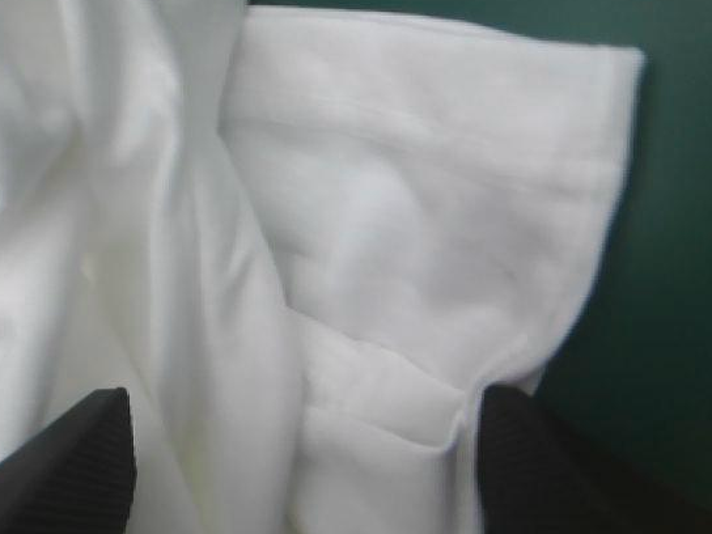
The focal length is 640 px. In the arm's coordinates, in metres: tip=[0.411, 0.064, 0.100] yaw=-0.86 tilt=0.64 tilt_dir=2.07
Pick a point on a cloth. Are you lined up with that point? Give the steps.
Cloth: pixel (301, 228)
Going straight down, the gripper lands at: (349, 402)
Offset right in the image ≈ -0.019 m
Offset up in the image ≈ 0.033 m
Image right, in the arm's axes = (cos(yaw), sin(yaw)) = (cos(-0.86), sin(-0.86)) = (0.652, -0.758)
Image up, in the arm's axes = (-sin(yaw), cos(yaw)) = (0.758, 0.652)
Move = offset right × image right + offset up × image up = -0.019 × (0.652, -0.758) + 0.033 × (0.758, 0.652) = (0.013, 0.036) m
New position = tip + move = (0.411, 0.064) + (0.013, 0.036) = (0.424, 0.100) m
Distance to move = √(0.013² + 0.036²) = 0.038 m
Lined up (within 0.02 m)? 0.038 ≥ 0.02, so no
